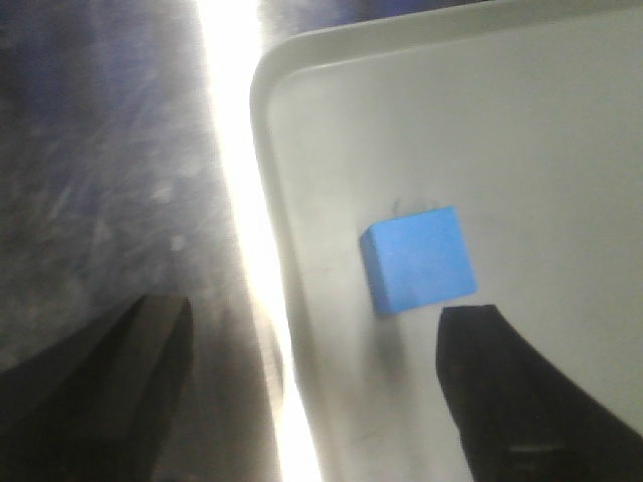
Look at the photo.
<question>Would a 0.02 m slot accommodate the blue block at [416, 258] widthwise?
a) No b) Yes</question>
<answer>a</answer>
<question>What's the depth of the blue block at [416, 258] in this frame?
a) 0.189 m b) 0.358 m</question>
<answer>a</answer>
